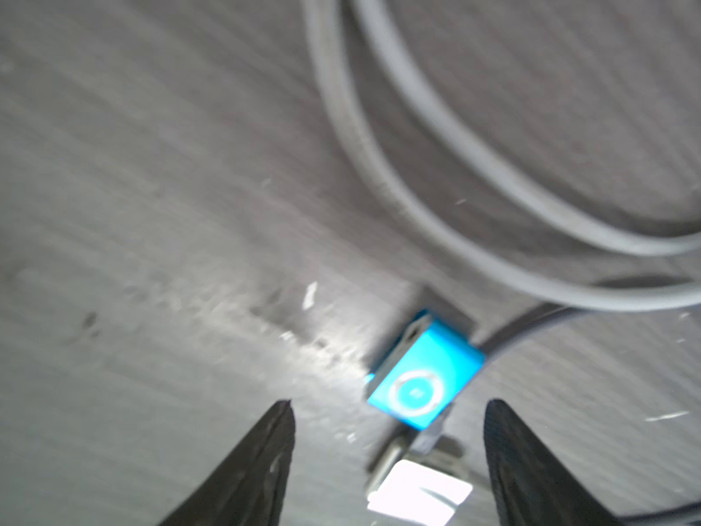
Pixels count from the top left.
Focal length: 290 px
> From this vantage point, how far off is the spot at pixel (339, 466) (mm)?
133 millimetres
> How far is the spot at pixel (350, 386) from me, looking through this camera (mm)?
118 millimetres
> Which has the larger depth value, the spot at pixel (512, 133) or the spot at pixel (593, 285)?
the spot at pixel (593, 285)
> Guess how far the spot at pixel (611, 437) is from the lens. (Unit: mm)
130 millimetres
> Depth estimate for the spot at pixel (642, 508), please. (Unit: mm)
149 millimetres
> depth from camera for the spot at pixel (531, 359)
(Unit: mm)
114 millimetres
